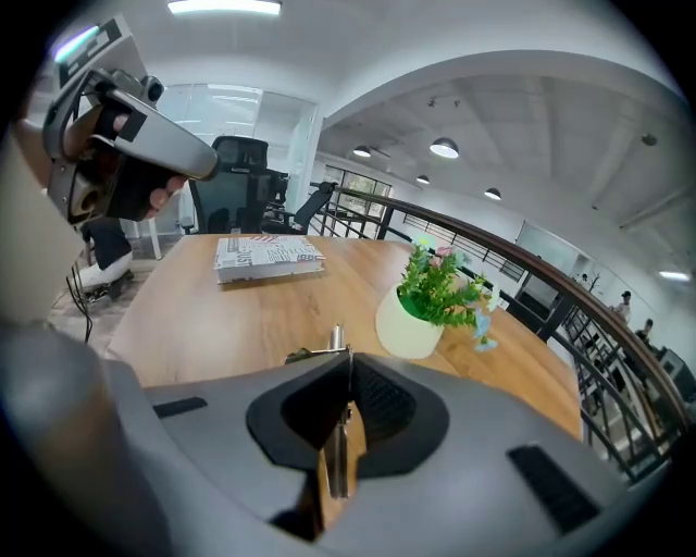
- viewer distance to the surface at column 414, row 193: 6.6 meters
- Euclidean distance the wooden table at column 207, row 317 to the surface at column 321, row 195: 1.9 meters
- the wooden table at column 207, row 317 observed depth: 0.2 meters
